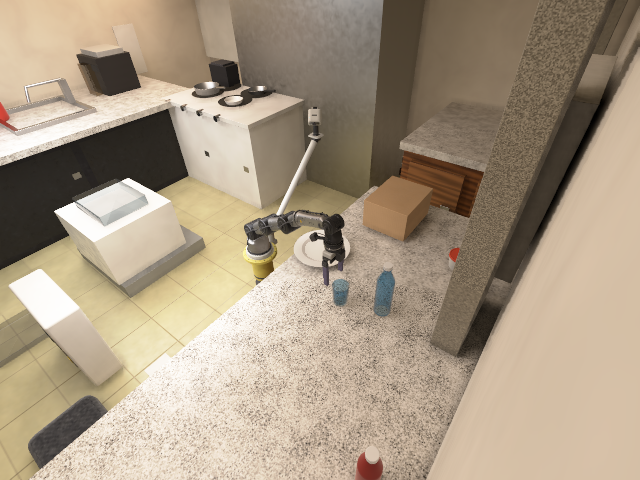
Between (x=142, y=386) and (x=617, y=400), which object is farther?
(x=142, y=386)

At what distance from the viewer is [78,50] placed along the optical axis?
3.75 m

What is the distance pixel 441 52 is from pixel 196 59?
346.2cm

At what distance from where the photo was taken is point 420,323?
1.36 meters

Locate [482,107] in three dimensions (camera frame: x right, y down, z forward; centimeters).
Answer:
(150.2, -122.4, 316.3)

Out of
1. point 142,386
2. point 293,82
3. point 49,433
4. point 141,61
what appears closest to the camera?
point 142,386

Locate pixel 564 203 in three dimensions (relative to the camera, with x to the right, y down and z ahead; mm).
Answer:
(437, -65, 612)

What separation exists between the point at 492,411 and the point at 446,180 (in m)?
2.48

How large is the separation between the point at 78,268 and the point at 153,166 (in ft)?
4.40

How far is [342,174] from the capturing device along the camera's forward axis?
11.958 feet

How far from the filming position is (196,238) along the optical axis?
3.06 meters

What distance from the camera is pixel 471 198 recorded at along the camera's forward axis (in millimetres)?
2577

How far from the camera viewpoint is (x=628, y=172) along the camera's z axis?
7.96 inches

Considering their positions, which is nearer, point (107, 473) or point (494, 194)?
point (494, 194)

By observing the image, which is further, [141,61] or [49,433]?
[141,61]

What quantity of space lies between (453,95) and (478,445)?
3541 millimetres

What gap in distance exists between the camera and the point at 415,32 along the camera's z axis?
120.85 inches

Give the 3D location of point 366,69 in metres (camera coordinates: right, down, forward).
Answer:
(0.388, -1.423, 2.857)

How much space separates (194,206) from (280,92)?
4.933 ft

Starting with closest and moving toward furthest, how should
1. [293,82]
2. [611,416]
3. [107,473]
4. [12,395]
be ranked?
[611,416]
[107,473]
[12,395]
[293,82]

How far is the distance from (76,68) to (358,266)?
13.620ft

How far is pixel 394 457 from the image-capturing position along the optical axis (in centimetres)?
100.2

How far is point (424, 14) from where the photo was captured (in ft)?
10.00
